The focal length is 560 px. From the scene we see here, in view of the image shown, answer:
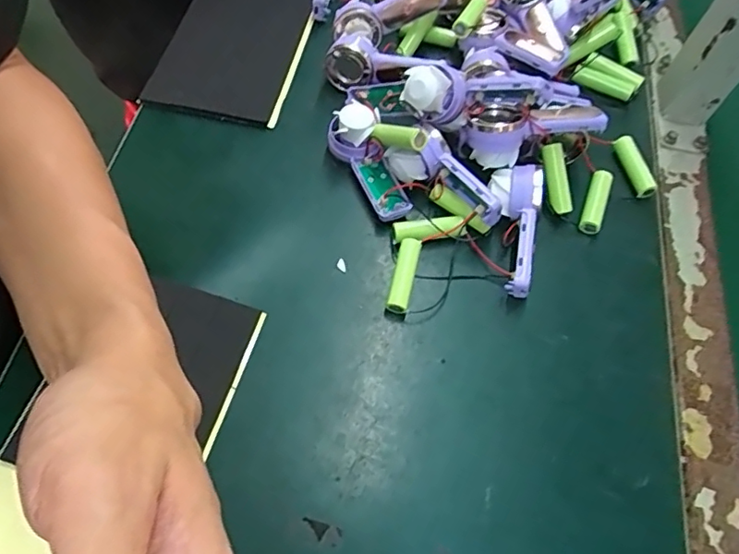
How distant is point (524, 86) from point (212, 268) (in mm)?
240

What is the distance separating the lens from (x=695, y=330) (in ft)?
1.238

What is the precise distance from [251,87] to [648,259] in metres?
0.441

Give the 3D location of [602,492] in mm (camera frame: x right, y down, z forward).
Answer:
(133, 123, 322)

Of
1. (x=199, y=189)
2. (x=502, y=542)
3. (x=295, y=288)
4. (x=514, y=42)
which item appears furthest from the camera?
(x=514, y=42)

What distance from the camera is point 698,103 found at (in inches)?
17.76

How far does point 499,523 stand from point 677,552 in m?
0.100

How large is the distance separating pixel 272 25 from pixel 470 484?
491 millimetres

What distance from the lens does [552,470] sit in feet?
1.074

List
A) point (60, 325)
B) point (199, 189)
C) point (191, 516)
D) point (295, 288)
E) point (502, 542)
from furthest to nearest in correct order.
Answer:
point (199, 189)
point (295, 288)
point (502, 542)
point (60, 325)
point (191, 516)

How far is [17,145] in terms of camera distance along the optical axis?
286mm

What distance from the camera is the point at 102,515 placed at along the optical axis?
147 millimetres

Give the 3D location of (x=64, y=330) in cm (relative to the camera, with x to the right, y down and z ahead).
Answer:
(-12.2, 2.1, 22.5)

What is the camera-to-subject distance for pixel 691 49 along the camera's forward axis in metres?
0.437

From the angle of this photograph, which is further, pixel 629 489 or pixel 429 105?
pixel 429 105

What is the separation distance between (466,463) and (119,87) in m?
0.609

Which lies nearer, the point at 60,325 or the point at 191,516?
the point at 191,516

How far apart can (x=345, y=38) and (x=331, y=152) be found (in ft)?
0.318

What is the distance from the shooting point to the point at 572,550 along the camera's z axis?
11.90 inches

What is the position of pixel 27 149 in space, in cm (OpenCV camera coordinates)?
(-17.3, -6.5, 28.5)

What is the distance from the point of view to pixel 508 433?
0.338 metres

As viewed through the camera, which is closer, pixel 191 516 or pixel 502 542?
pixel 191 516

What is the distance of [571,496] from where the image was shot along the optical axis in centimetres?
32.0
